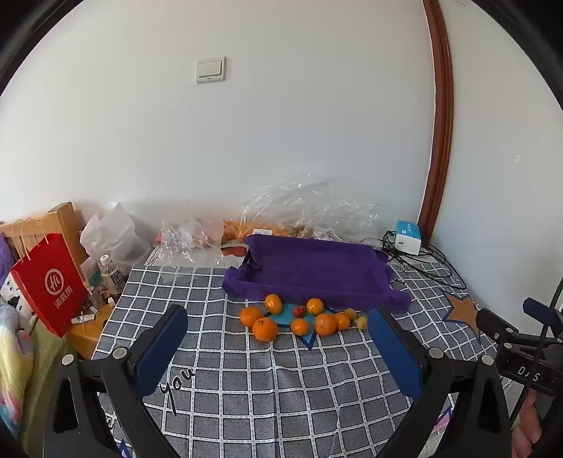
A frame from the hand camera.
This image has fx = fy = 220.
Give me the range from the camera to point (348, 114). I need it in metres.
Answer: It's about 0.561 metres away.
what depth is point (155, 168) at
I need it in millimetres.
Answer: About 598 millimetres from the camera.
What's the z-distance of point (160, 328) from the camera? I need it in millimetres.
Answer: It's about 77 millimetres away.
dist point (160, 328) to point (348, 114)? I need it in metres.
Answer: Roughly 0.708 metres.
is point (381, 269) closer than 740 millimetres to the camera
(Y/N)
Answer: Y
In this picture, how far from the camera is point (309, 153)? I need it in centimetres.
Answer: That's 61.8 centimetres.
